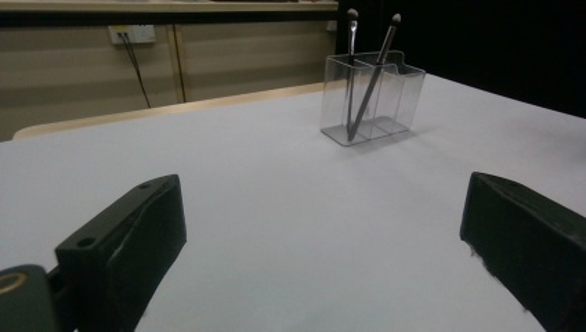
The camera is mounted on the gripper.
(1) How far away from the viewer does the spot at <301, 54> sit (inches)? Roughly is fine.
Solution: ~69 in.
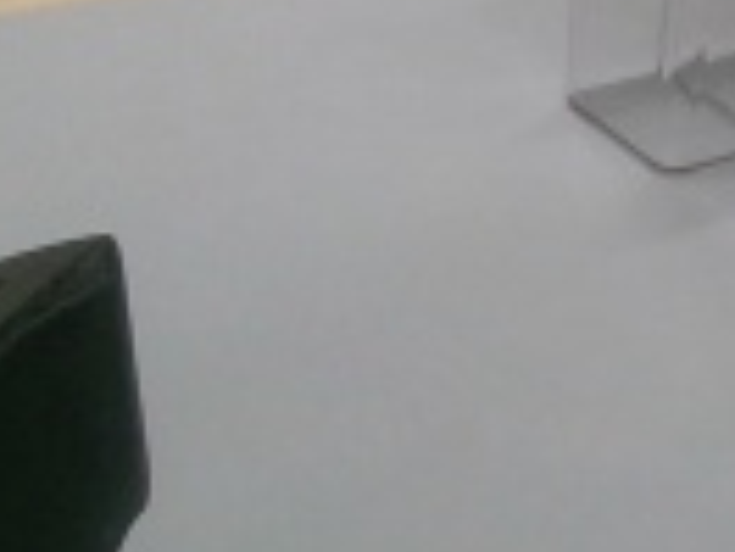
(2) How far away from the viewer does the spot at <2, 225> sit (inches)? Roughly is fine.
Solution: ~13 in.
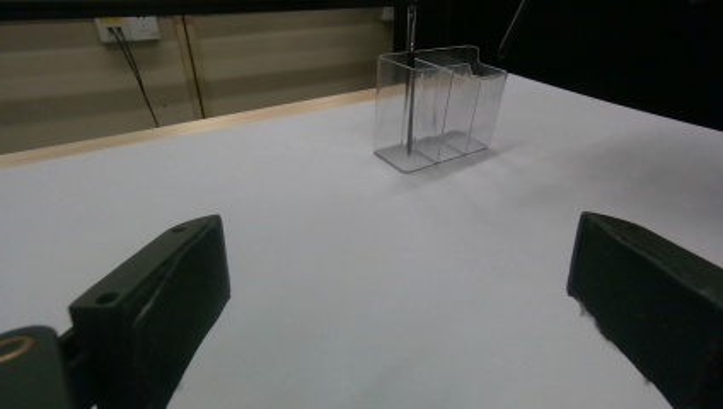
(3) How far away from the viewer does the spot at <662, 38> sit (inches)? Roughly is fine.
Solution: ~34 in.
